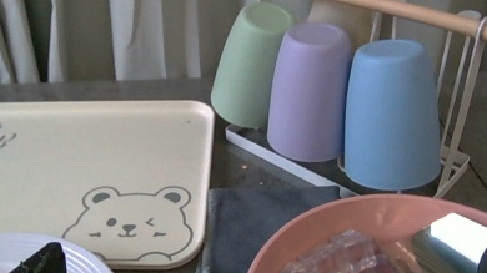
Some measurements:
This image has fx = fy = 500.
Measured at the fingertips, my distance to the grey cloth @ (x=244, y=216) is 13 in.
